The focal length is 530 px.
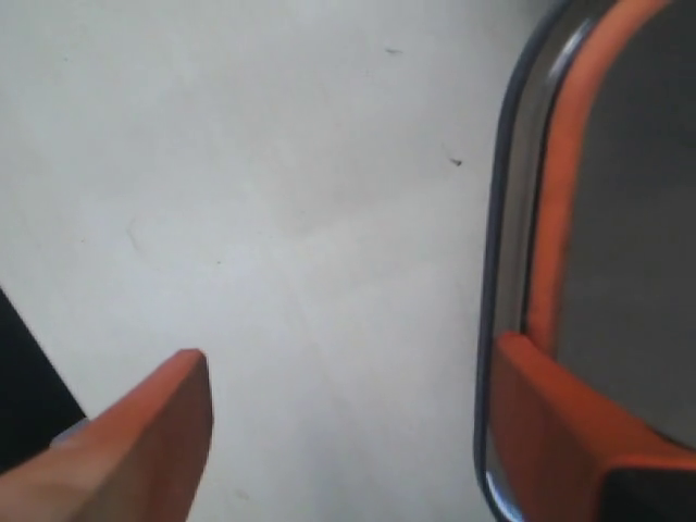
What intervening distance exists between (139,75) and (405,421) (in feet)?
0.50

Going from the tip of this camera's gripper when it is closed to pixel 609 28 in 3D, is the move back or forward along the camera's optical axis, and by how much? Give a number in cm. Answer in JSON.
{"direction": "back", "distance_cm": 2.9}

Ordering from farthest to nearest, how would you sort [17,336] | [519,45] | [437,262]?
[17,336] > [437,262] > [519,45]

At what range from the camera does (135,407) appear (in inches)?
3.54

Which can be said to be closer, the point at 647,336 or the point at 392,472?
the point at 647,336

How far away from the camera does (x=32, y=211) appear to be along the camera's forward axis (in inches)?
7.45

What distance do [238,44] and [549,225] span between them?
0.370 ft

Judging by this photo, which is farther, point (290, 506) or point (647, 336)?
point (290, 506)

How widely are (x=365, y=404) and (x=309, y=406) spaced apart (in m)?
0.02

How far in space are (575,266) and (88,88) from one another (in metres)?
0.17

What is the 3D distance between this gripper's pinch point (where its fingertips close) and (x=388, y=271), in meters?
0.07

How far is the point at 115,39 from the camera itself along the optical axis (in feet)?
0.56

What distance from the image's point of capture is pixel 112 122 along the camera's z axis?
7.01 inches

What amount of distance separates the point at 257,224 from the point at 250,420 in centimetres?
7.9

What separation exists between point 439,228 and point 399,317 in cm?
3.5

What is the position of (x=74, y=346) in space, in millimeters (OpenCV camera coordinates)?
(-103, 41, 204)

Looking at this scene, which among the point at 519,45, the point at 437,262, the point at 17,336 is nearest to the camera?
the point at 519,45

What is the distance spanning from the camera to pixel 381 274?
0.609ft

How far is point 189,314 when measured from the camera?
0.644 feet

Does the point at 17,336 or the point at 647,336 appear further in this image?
the point at 17,336

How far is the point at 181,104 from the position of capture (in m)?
0.17

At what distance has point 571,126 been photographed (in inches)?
3.82

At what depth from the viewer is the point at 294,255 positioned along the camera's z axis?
0.610 ft

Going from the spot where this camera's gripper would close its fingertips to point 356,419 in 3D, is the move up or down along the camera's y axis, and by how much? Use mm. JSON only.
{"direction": "down", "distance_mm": 35}

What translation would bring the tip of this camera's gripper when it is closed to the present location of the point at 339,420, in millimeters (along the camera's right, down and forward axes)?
(-4, 36, 84)

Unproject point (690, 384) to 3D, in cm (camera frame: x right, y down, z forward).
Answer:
(11.6, 4.9, 18.2)

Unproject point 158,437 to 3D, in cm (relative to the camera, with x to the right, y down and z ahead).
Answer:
(-3.2, 3.4, 9.2)
